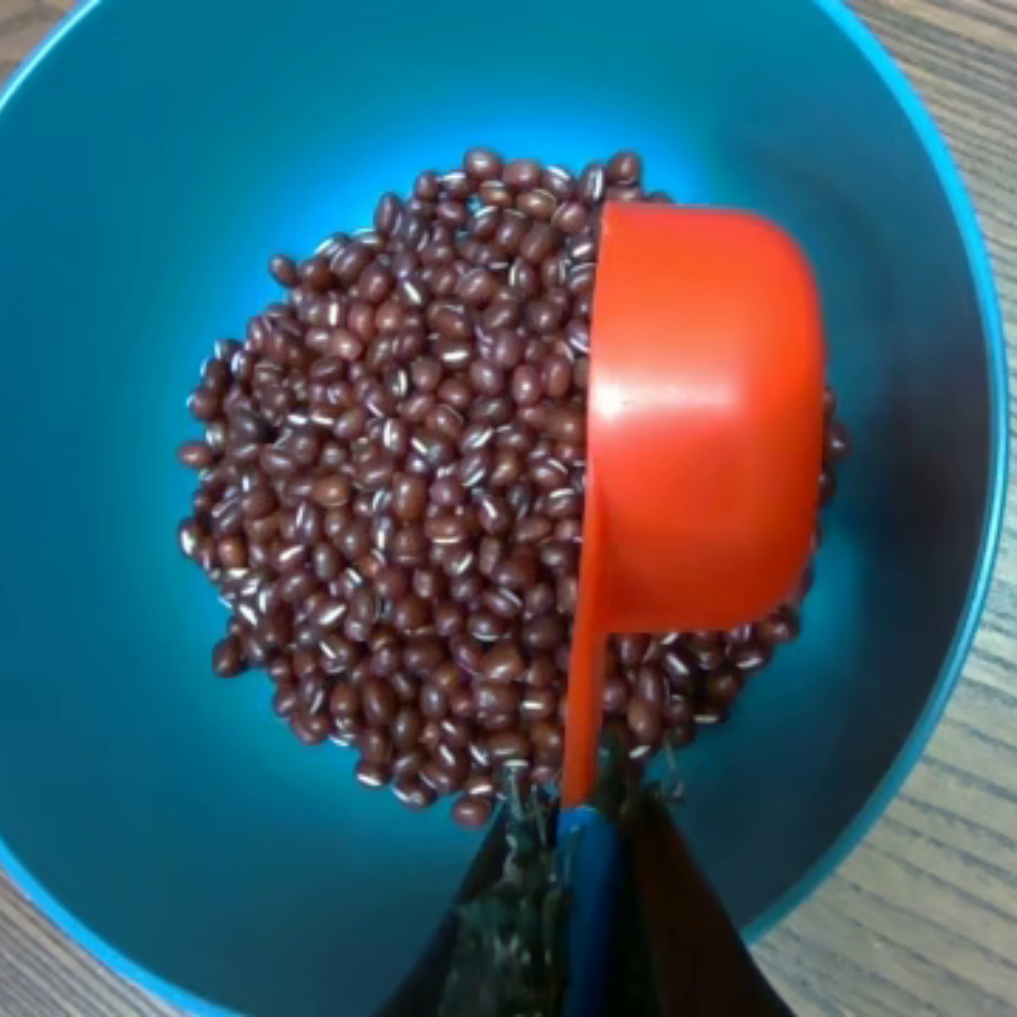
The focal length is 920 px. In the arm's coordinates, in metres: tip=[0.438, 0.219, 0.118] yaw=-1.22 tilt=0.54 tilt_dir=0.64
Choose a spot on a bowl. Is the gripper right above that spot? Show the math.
Bowl: at (201, 131)
Going straight down, the gripper lands at: (679, 731)
Offset right in the picture ≈ -0.083 m
Offset up in the picture ≈ 0.107 m
Picture right, in the arm's axes = (cos(yaw), sin(yaw)) = (cos(-1.22), sin(-1.22)) = (0.344, -0.939)
Picture up, in the arm's axes = (-sin(yaw), cos(yaw)) = (0.939, 0.344)
Move = offset right × picture right + offset up × picture up = -0.083 × (0.344, -0.939) + 0.107 × (0.939, 0.344) = (0.072, 0.115) m
Target = tip + move = (0.438, 0.219) + (0.072, 0.115) = (0.510, 0.334) m
Distance to move = √(0.072² + 0.115²) = 0.136 m
Lined up (within 0.02 m)? 0.136 ≥ 0.02, so no
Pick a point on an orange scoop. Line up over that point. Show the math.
Orange scoop: at (710, 343)
Going straight down, the gripper lands at: (679, 731)
Offset right in the picture ≈ 0.010 m
Offset up in the picture ≈ 0.055 m
Picture right, in the arm's axes = (cos(yaw), sin(yaw)) = (cos(-1.22), sin(-1.22)) = (0.344, -0.939)
Picture up, in the arm's axes = (-sin(yaw), cos(yaw)) = (0.939, 0.344)
Move = offset right × picture right + offset up × picture up = 0.010 × (0.344, -0.939) + 0.055 × (0.939, 0.344) = (0.055, 0.010) m
Target = tip + move = (0.438, 0.219) + (0.055, 0.010) = (0.493, 0.229) m
Distance to move = √(0.055² + 0.010²) = 0.056 m
Lined up before the move (within 0.02 m)? 0.056 ≥ 0.02, so no
